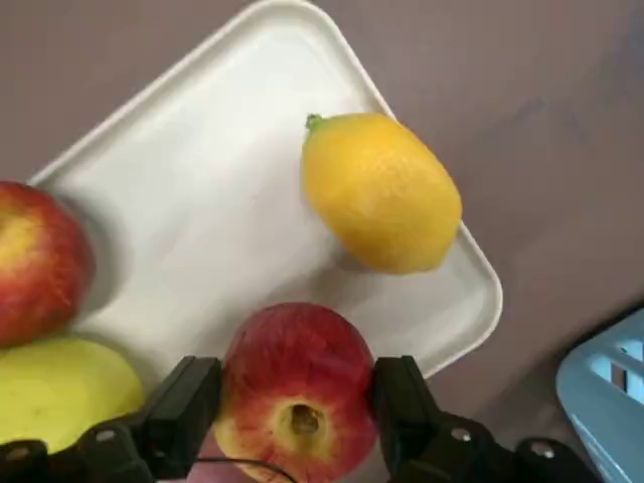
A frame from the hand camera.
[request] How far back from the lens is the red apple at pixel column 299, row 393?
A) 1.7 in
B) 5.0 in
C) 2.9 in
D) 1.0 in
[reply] B
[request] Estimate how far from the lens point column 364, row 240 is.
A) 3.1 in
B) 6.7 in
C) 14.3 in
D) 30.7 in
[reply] B
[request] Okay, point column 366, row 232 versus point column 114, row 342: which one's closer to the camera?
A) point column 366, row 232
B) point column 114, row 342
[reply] A
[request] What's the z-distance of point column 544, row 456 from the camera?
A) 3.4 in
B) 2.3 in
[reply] A
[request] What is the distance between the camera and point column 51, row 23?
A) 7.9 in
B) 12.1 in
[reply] A
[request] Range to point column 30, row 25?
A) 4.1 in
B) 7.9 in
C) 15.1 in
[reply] B
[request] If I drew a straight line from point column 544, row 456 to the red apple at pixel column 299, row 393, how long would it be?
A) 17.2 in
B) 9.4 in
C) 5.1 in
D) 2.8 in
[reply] D
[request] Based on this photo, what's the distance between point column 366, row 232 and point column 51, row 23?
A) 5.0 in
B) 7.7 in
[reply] B
